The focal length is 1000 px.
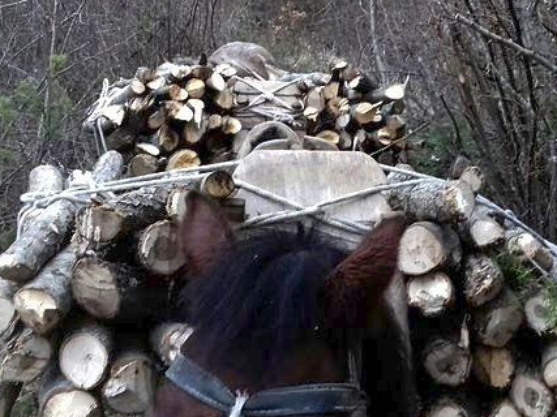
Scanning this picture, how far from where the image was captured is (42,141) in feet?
21.2

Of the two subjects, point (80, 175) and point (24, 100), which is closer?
point (80, 175)

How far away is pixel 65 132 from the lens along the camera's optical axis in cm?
691

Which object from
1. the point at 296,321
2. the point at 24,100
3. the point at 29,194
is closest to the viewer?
the point at 296,321

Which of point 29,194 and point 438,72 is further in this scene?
point 438,72

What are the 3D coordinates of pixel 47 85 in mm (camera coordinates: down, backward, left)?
(-801, -6571, 1496)

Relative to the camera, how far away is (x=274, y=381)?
2.05 m

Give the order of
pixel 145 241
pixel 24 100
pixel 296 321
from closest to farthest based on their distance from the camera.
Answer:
pixel 296 321 < pixel 145 241 < pixel 24 100

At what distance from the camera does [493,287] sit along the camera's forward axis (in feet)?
8.78

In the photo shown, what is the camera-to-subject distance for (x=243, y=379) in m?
2.05

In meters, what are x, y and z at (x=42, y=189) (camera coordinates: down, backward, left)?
(-0.07, -3.56, 0.83)

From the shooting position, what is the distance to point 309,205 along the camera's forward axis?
3.05 metres

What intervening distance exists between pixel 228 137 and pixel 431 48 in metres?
2.92

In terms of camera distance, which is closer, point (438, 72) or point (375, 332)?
point (375, 332)

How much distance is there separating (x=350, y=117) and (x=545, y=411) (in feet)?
7.17

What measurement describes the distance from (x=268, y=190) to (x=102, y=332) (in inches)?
27.5

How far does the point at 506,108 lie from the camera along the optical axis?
16.7 ft

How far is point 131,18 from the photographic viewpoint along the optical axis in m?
9.60

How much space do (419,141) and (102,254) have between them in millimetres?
3624

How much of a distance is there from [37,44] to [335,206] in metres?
6.09

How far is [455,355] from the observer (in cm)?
275

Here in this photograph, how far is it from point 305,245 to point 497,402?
3.00 ft

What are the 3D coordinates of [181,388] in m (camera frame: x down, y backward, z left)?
(0.38, -2.13, 0.20)
